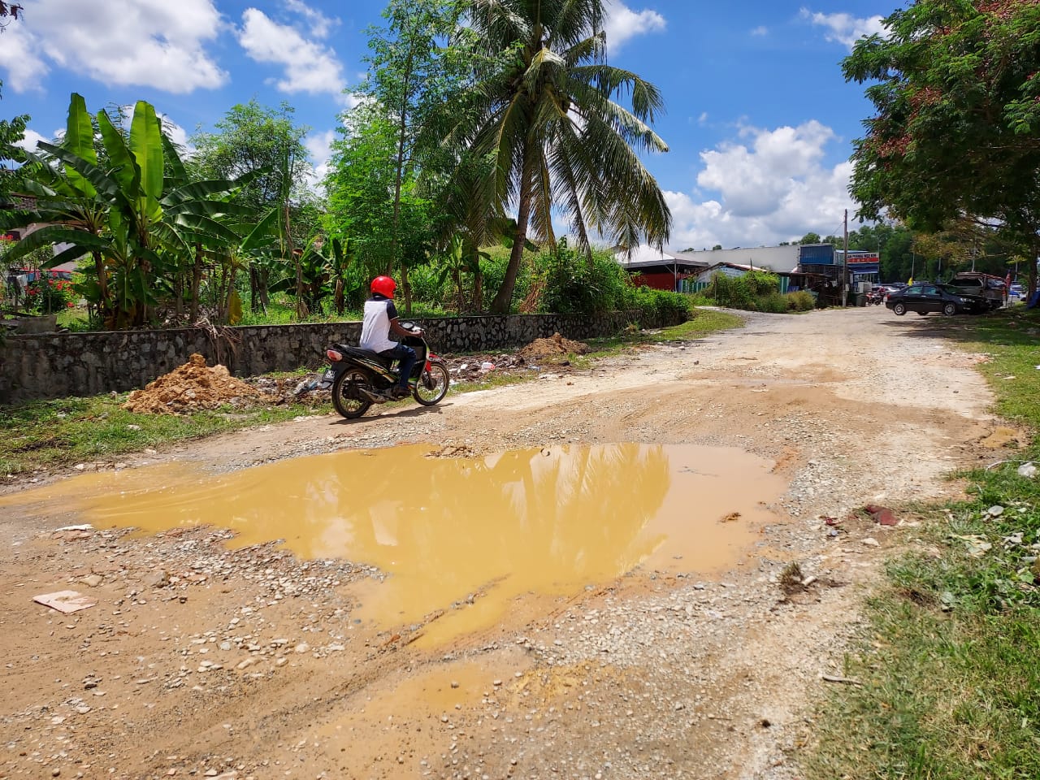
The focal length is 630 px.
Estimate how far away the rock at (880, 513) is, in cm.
414.1
